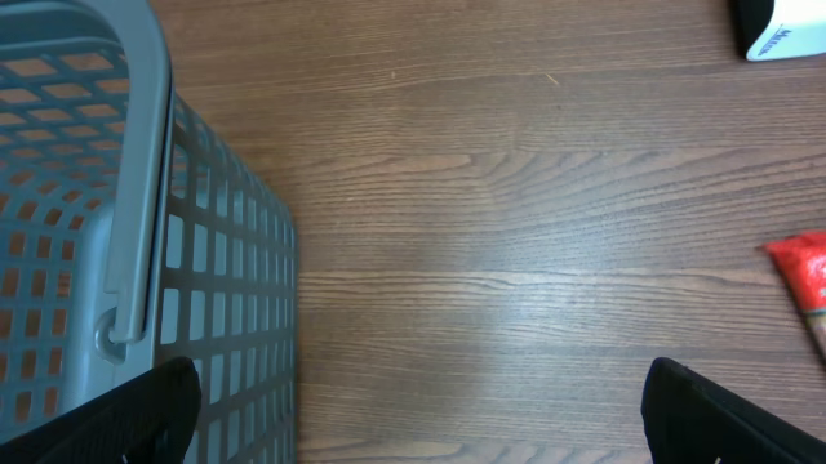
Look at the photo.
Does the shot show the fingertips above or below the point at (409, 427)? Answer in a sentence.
In the shot, the fingertips are above the point at (409, 427).
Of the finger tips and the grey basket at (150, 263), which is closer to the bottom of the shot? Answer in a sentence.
The finger tips are nearer the bottom of the shot than the grey basket at (150, 263).
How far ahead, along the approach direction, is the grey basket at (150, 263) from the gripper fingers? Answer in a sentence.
The remaining forward travel before the fingers are even with the grey basket at (150, 263) is 6.8 centimeters.
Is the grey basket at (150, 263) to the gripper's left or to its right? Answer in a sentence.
Relative to the gripper, the grey basket at (150, 263) is on the left.
